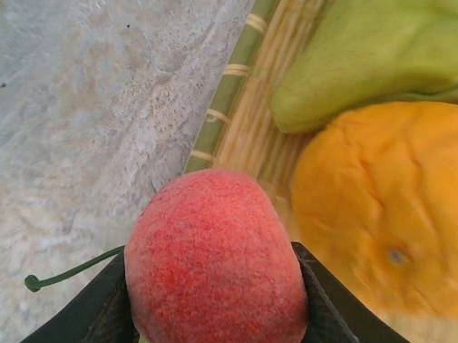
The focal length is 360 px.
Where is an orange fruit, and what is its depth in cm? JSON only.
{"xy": [396, 187], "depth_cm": 8.6}
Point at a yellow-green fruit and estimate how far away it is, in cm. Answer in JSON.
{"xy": [408, 31], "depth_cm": 9.8}
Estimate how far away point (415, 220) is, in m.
0.085
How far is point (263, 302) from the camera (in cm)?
7.0
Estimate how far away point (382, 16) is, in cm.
10.1
